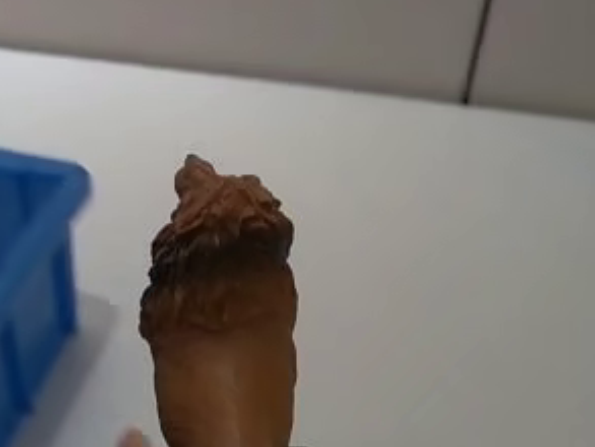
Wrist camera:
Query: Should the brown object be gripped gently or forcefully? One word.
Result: Gently
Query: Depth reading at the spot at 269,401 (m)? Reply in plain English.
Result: The distance from the camera to the spot at 269,401 comes out to 0.158 meters.
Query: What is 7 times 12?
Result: It's 84
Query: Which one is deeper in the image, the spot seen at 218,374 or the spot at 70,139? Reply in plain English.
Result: Comparing the spot at 70,139 with the spot seen at 218,374, the object at greater depth is the spot at 70,139.
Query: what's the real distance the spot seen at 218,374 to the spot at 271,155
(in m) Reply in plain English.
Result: The segment joining the spot seen at 218,374 and the spot at 271,155 has a length of 0.329 meters.
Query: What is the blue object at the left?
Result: It looks like a plastic bin.
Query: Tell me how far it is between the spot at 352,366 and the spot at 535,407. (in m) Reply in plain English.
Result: The distance of the spot at 352,366 from the spot at 535,407 is about 0.074 meters.
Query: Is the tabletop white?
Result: Yes, the tabletop is white.
